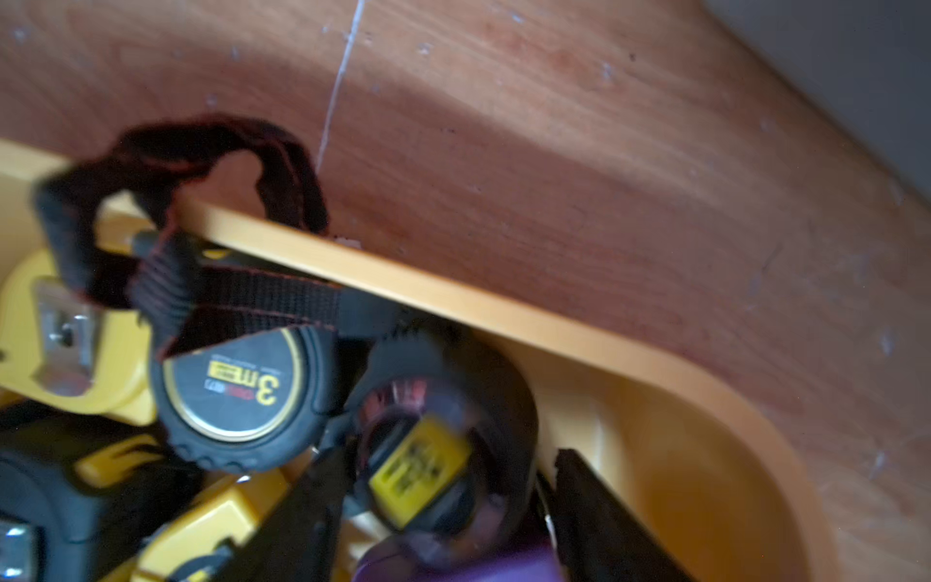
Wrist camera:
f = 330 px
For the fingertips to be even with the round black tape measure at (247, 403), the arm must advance 1.3 centimeters.
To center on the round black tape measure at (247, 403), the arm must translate left.
